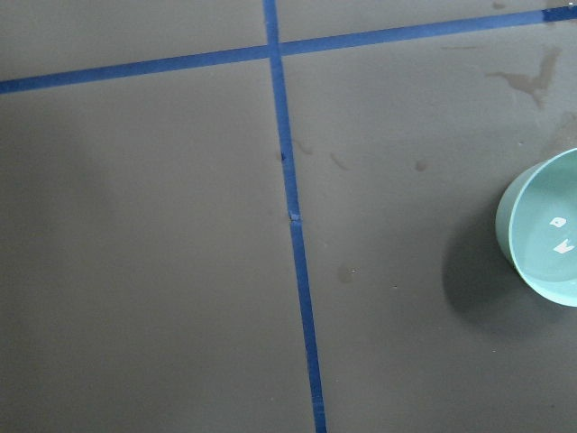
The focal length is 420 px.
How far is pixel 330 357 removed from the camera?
361 millimetres

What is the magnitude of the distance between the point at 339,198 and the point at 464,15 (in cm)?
17.2

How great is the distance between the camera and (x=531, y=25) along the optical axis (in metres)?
0.327

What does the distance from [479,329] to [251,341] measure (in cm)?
19.5

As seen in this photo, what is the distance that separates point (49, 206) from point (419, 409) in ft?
1.179

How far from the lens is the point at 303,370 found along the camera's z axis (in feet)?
1.187

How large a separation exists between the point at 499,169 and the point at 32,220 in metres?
0.385

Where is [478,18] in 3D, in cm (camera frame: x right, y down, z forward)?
(14.8, -15.7, 32.7)

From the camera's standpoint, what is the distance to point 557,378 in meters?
0.363

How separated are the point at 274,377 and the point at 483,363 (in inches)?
7.13

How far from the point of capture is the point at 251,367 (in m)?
0.362

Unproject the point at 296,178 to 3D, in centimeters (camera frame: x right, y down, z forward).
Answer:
(0.6, -3.3, 34.2)

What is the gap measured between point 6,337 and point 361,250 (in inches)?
12.29

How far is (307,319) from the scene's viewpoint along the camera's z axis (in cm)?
35.7

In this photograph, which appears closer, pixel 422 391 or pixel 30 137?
pixel 30 137

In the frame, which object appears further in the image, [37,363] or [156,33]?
[37,363]

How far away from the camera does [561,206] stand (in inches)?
13.43

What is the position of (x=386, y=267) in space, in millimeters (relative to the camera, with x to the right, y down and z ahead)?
(82, 41, 351)

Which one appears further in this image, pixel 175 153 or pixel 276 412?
pixel 276 412

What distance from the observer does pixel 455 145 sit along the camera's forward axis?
1.112 ft

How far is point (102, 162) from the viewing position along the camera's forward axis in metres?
0.340
